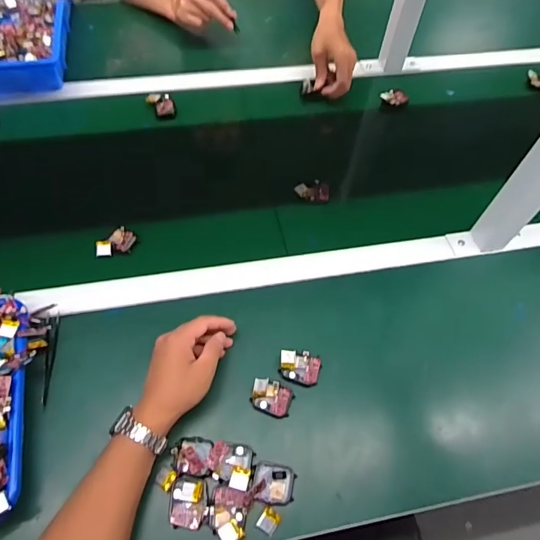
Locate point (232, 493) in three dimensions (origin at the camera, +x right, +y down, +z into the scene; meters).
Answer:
(-0.039, 0.233, 0.447)

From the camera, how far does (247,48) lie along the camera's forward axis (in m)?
0.93

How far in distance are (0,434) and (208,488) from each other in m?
0.22

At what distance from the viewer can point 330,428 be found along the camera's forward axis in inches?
19.34

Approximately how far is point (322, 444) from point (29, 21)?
0.93 meters

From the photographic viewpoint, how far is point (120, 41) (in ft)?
2.81

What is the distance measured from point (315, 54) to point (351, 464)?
0.66m

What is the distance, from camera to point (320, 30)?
0.75 metres

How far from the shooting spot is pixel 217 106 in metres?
0.78

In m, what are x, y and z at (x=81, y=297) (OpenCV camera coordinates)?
(-0.250, 0.036, 0.565)

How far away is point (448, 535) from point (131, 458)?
0.97 metres

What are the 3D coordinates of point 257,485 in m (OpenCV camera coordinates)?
(-0.013, 0.225, 0.448)

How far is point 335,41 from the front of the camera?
0.74m

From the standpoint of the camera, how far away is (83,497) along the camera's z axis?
15.81 inches

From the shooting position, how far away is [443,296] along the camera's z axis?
0.60 metres

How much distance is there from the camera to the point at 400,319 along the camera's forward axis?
59.3 cm

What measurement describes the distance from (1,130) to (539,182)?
32.19 inches

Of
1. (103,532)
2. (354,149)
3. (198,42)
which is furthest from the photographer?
(354,149)

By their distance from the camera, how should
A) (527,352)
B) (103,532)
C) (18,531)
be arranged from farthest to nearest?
(527,352), (18,531), (103,532)

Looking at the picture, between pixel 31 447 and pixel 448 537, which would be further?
pixel 448 537

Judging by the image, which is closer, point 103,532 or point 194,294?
point 103,532

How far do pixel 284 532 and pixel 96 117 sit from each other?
701mm

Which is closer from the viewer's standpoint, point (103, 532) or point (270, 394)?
point (103, 532)
